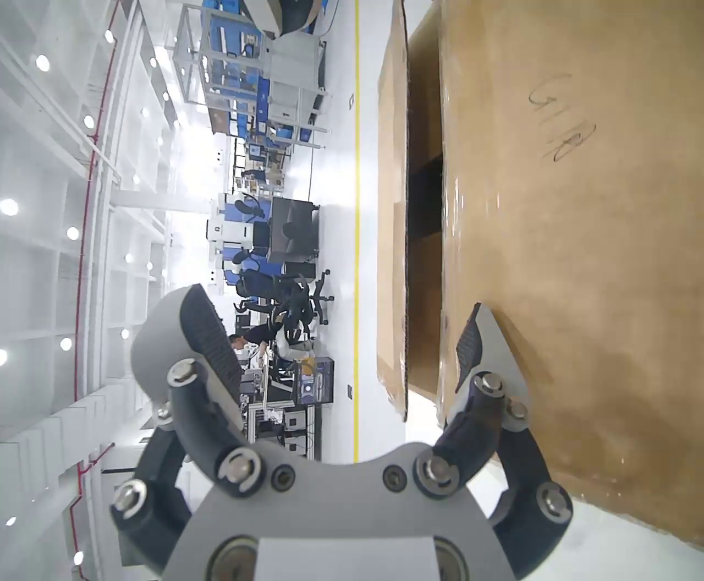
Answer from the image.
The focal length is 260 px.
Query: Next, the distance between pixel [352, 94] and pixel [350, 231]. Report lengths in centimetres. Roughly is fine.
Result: 149 cm.
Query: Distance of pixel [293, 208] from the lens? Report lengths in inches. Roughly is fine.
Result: 142 in.
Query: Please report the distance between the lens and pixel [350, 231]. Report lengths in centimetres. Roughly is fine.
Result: 257 cm.
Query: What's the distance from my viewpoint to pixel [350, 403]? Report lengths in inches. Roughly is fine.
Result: 96 in.
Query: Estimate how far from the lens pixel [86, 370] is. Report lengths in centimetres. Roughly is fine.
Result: 580 cm.
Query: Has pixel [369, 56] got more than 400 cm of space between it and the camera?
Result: No.
